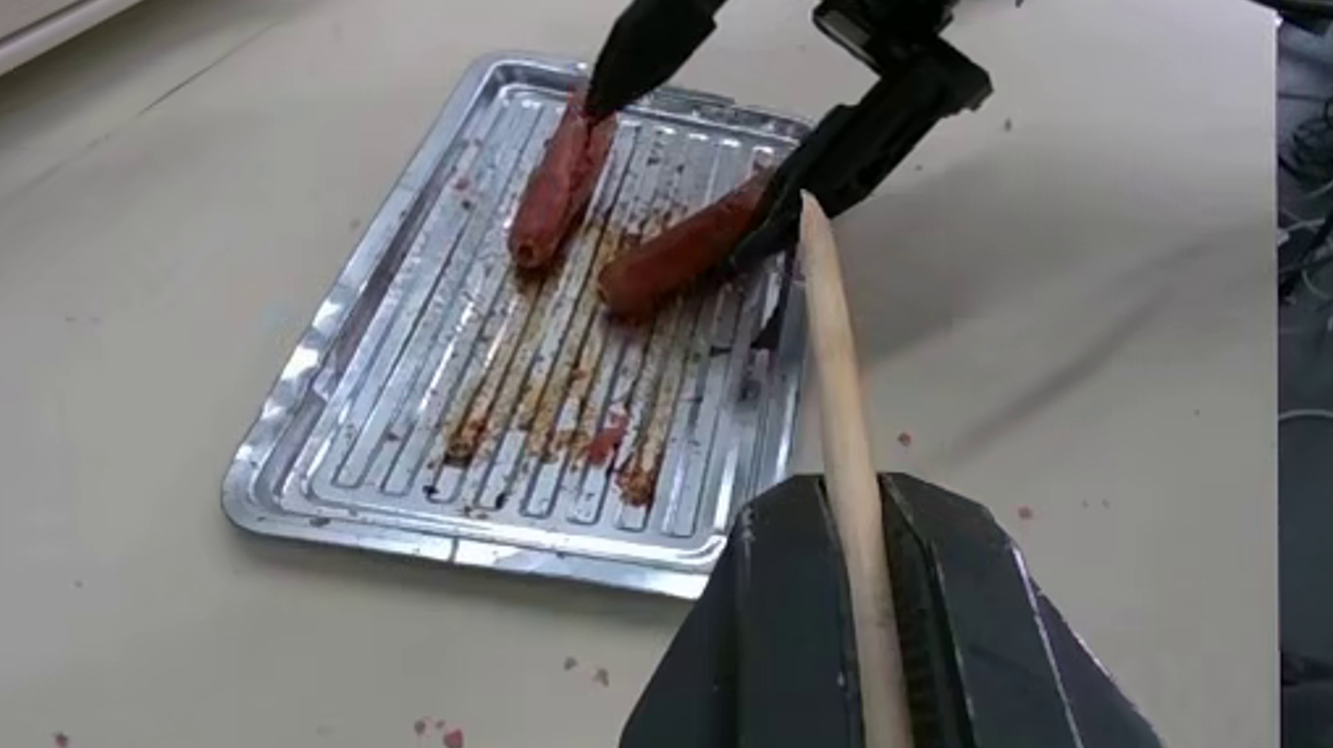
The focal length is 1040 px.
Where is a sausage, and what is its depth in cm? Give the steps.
Location: (691, 245)
Edge pixels: (605, 304), (760, 200)
Apparent span = √((760 − 605)² + (304 − 200)²) = 187 px
Actual span ≈ 5.8 cm
Distance = focal length × actual span ÷ apparent span = 1040 × 5.8 ÷ 187 = 32.3 cm
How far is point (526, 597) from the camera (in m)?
0.256
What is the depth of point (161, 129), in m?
0.366
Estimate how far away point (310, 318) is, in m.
0.309
